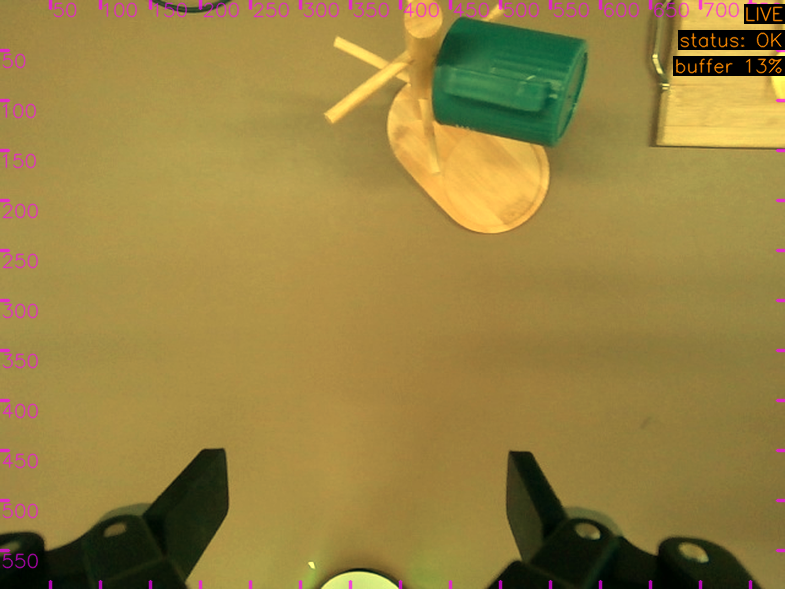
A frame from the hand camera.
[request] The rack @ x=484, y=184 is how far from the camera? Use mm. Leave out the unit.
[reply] 581
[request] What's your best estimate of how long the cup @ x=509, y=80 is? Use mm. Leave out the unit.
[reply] 113
